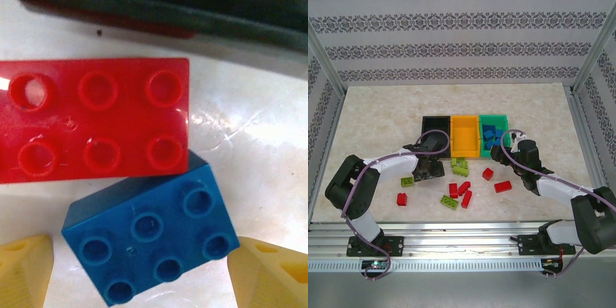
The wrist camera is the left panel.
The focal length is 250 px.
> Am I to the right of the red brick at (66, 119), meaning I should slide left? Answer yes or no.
yes
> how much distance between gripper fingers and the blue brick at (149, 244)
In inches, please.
I estimate 0.7 in.
